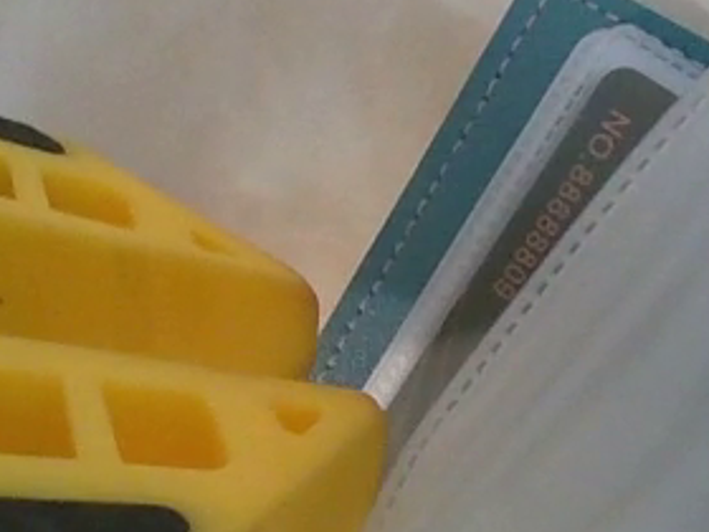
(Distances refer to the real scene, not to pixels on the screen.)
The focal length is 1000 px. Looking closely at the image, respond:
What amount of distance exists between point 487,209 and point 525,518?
0.130ft

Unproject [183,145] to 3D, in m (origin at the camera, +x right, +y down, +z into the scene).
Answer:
(-0.026, -0.018, 0.159)

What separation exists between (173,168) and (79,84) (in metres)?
0.026

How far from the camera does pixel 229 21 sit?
15.6 centimetres

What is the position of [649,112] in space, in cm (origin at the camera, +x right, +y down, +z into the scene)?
(3.5, -1.8, 11.8)

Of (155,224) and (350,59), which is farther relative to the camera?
(350,59)

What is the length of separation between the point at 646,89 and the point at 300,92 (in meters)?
0.052

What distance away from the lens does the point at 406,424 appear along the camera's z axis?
0.131 meters

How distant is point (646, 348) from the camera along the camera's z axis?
0.114m

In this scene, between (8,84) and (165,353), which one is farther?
(8,84)

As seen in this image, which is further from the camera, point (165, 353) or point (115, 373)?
point (165, 353)

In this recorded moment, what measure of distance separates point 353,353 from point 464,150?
31 millimetres

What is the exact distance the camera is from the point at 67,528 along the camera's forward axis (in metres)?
0.067

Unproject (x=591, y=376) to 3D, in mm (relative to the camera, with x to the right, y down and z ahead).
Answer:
(29, 13, 118)

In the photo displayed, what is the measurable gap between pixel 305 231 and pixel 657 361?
5.6cm

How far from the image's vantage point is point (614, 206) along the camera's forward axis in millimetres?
120

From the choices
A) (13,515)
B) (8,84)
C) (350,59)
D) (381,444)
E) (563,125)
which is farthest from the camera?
(8,84)

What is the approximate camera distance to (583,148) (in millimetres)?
122

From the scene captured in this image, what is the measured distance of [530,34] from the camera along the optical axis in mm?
129

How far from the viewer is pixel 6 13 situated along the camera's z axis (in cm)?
18.1

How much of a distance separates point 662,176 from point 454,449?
4.3cm

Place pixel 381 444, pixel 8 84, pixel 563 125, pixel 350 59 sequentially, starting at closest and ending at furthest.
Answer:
pixel 381 444, pixel 563 125, pixel 350 59, pixel 8 84

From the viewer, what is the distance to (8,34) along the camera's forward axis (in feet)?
0.593
